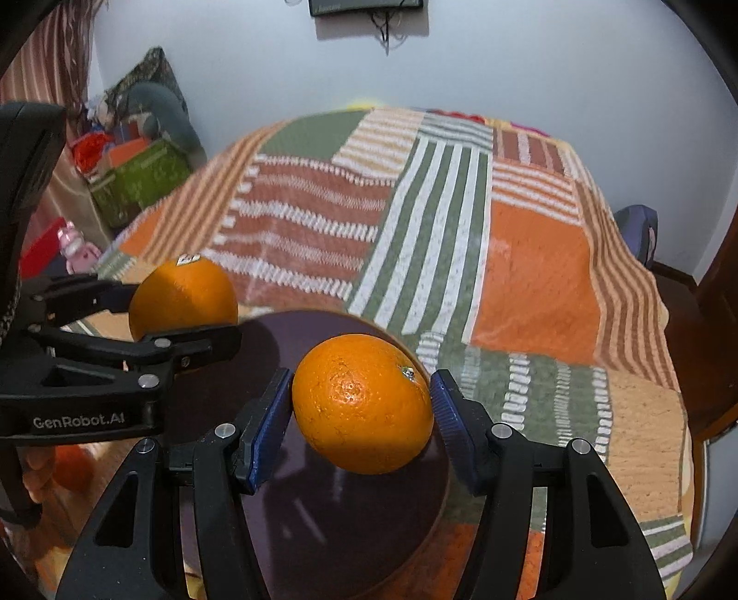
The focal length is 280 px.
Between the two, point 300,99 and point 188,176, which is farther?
point 188,176

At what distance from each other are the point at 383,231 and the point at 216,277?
0.589 ft

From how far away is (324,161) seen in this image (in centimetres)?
31.0

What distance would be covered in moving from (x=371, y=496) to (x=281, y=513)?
0.05 m

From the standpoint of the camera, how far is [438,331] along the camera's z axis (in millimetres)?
202

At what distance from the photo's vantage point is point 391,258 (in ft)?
0.84

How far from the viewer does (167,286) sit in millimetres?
117

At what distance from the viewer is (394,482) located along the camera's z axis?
4.84 inches

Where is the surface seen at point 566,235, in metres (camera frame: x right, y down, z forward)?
(0.214, -0.073, 0.233)

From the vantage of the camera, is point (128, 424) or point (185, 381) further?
point (185, 381)

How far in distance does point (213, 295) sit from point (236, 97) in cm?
131.5

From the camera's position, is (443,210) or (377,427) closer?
(377,427)

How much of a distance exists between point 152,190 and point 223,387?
137.5 cm

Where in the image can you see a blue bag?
(638, 230)

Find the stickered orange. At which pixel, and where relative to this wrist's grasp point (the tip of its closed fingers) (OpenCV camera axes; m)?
(182,297), offset (-0.087, -0.040, -0.011)

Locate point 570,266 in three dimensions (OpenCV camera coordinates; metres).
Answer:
(0.195, -0.036, 0.210)

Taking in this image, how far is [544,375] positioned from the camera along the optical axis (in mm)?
158

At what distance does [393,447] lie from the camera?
0.09 meters

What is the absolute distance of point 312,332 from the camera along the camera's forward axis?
0.619ft
